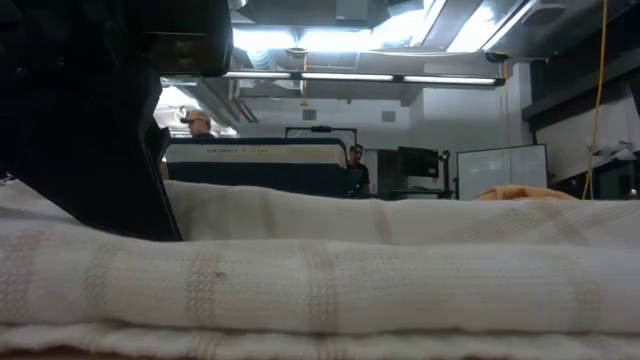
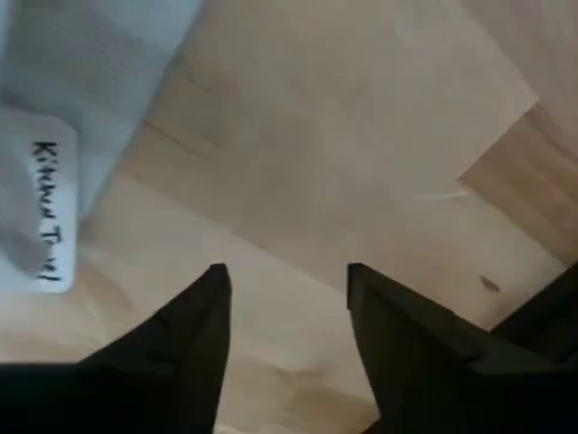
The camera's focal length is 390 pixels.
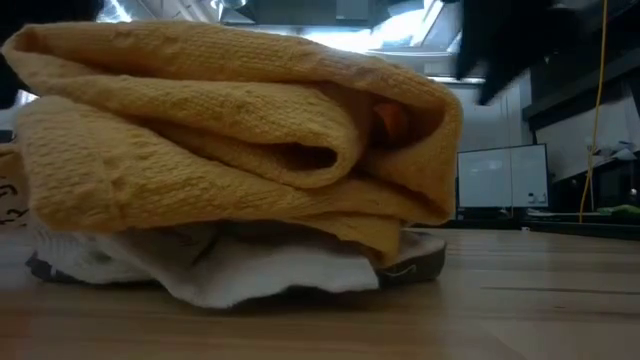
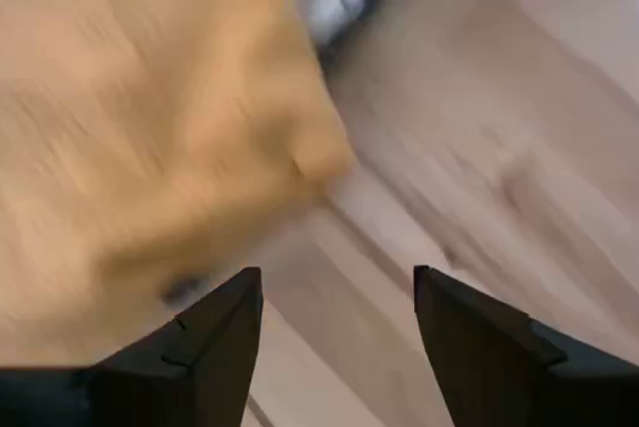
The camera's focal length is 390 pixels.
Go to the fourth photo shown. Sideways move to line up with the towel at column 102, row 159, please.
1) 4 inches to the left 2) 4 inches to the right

1

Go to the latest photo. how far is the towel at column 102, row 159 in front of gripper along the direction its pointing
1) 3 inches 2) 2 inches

1

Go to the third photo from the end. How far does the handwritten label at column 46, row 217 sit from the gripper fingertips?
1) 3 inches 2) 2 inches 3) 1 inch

1

